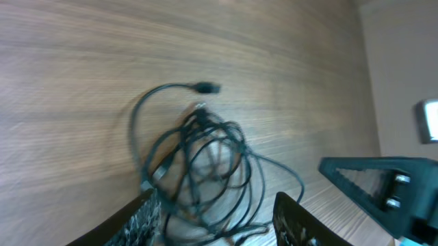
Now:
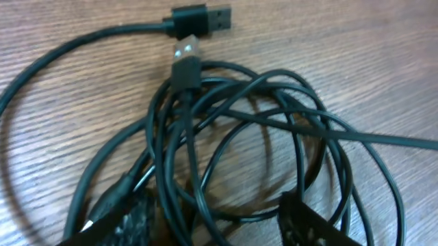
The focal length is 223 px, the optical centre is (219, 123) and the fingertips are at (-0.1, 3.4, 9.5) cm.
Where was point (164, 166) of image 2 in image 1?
[187, 148]
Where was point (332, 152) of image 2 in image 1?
[245, 161]
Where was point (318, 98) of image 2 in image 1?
[244, 137]
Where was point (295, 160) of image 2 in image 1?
[229, 160]
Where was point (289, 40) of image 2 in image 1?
[237, 107]
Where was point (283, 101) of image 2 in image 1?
[229, 134]
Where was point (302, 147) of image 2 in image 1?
[233, 155]
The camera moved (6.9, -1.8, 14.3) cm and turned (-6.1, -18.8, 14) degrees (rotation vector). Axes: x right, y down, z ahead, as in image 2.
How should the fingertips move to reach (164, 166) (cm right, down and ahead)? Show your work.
In image 1: (187, 148)
Lens distortion: small
With the camera's turn undone = (187, 148) rotated by (6.1, 18.8, -14) degrees = (264, 122)
Shift in x = 264 - 164 = 100 px
Pixels from centre = 264 - 219 = 45 px
Depth = (focal length * move right - pixels from centre * move ahead) / shift = (223 * 6.9 - 45 * 14.3) / 100 = (1538.7 - 643.5) / 100 = 895.2 / 100 = 9.0 cm
Right of the camera = (x - centre x) * depth / focal length = (164 - 219) * 9.0 / 223 = -2.2 cm
Down from the camera = (y - centre y) * depth / focal length = (166 - 123) * 9.0 / 223 = 1.7 cm
From the fingertips = (right, down, depth) - fingertips = (-2.2, 1.7, 9.0) - (-0.1, 3.4, 9.5) = (-2.1, -1.7, -0.5) cm
Is that point where the fingertips would close? maybe
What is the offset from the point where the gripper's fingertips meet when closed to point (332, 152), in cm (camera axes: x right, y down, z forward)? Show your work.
In image 1: (245, 161)
Lens distortion: small
With the camera's turn undone = (245, 161) rotated by (6.1, 18.8, -14) degrees = (330, 122)
Shift in y = 122 - 152 = -30 px
Pixels from centre = 122 - 123 = -1 px
Depth = (focal length * move down - pixels from centre * move ahead) / shift = (223 * (-1.8) - (-1) * 14.3) / (-30) = (-401.4 - (-14.3)) / (-30) = -387.1 / (-30) = 12.9 cm
Right of the camera = (x - centre x) * depth / focal length = (332 - 219) * 12.9 / 223 = 6.5 cm
Down from the camera = (y - centre y) * depth / focal length = (152 - 123) * 12.9 / 223 = 1.7 cm
From the fingertips = (right, down, depth) - fingertips = (6.5, 1.7, 12.9) - (-0.1, 3.4, 9.5) = (6.6, -1.7, 3.4) cm
Is that point where the fingertips would close? no
